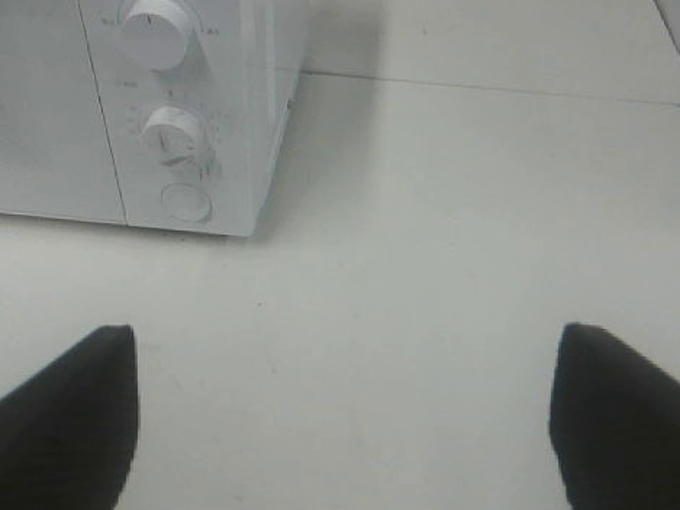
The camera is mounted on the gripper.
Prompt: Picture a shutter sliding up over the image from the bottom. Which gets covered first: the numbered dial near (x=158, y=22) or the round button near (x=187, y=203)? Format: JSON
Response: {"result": "the round button"}

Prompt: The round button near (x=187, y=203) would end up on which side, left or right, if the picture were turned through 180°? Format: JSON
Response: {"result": "right"}

